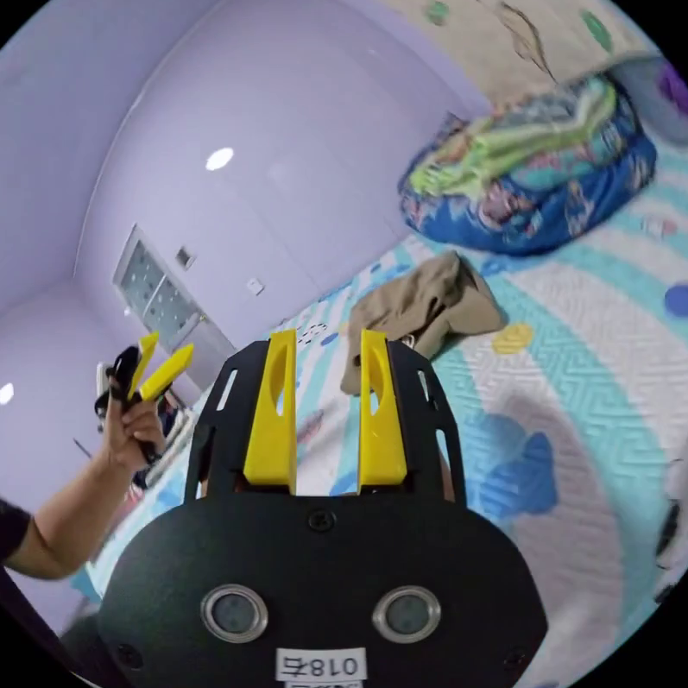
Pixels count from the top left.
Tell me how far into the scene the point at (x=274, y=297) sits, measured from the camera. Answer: 1522 mm
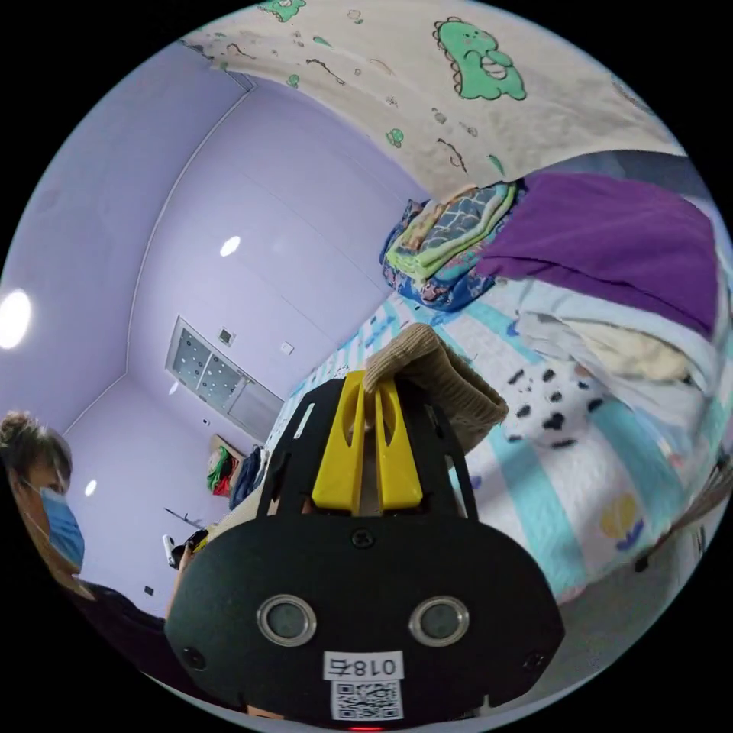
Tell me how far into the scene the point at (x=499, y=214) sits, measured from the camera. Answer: 507 mm
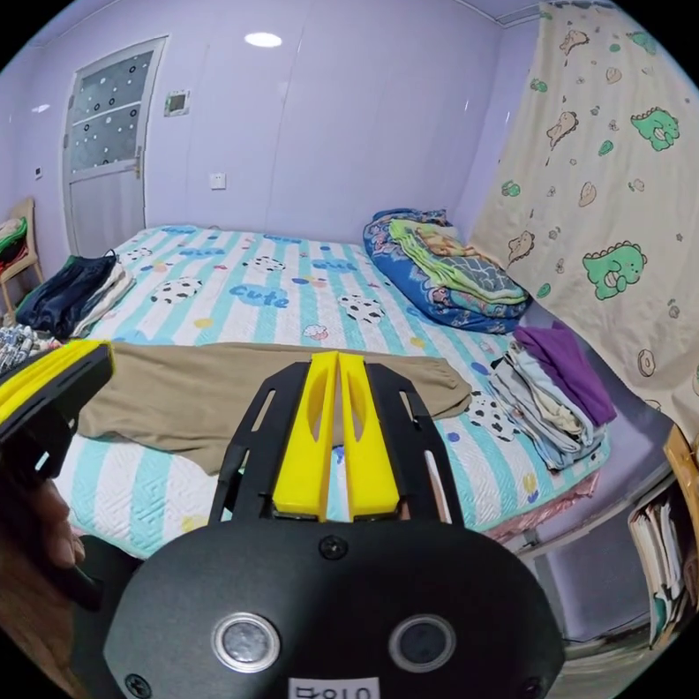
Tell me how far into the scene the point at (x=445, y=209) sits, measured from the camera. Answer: 1519 mm
